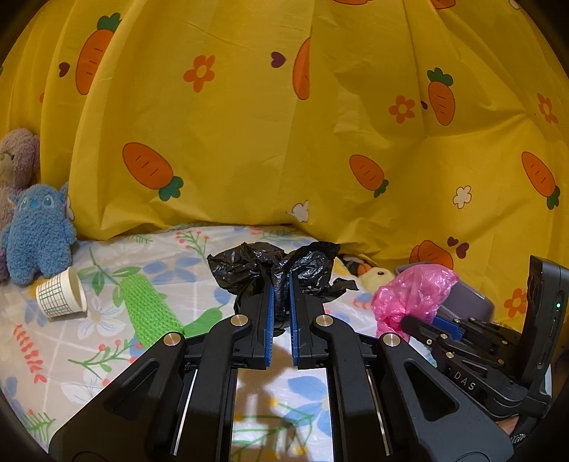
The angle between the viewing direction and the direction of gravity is 64°.
